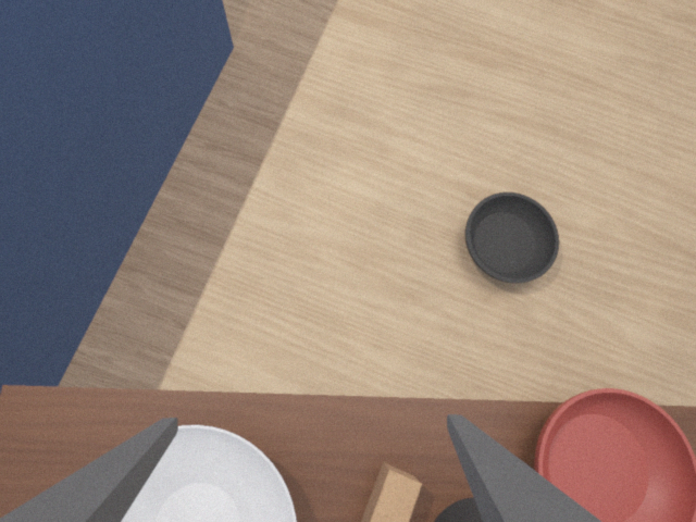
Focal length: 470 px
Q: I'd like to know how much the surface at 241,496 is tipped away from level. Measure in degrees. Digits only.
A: 34
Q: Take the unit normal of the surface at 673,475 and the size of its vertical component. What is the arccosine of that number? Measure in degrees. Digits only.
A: 54
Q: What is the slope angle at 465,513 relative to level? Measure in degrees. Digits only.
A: 89
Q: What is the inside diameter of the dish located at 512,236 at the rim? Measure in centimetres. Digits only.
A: 6
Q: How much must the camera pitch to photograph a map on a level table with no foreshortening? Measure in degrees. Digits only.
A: 15
